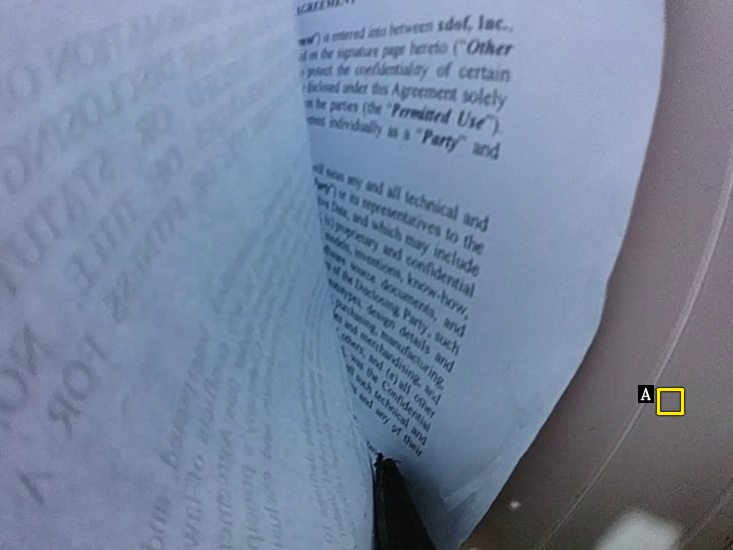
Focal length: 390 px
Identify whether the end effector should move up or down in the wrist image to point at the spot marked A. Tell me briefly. Up, in its own frame.
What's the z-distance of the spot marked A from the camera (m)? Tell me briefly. The camera is 0.042 metres from the spot marked A.
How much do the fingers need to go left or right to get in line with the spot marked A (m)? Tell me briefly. Around 0.042 metres to the right.
